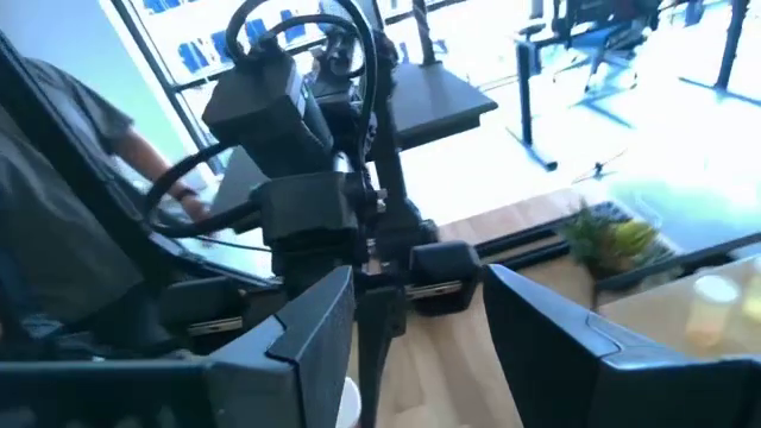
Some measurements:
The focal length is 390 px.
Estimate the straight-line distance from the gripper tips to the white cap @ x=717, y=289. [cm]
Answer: 32.5 centimetres
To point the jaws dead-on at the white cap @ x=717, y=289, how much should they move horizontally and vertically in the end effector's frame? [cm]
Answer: 25.4 centimetres right / 10.9 centimetres down
